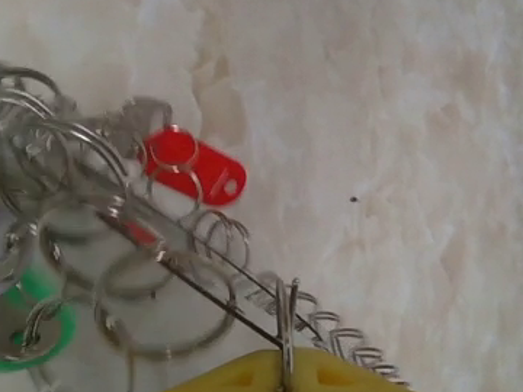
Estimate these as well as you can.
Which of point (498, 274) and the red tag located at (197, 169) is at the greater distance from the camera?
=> Point (498, 274) is further.
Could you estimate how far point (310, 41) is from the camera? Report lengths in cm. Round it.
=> The camera is 29 cm from point (310, 41).
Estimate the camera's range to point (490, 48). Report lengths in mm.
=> Roughly 406 mm from the viewpoint.
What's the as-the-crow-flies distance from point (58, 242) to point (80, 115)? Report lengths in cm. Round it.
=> Estimated: 5 cm.
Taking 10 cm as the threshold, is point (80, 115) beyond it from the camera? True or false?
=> True.
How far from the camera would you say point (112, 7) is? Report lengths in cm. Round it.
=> Its depth is about 22 cm.
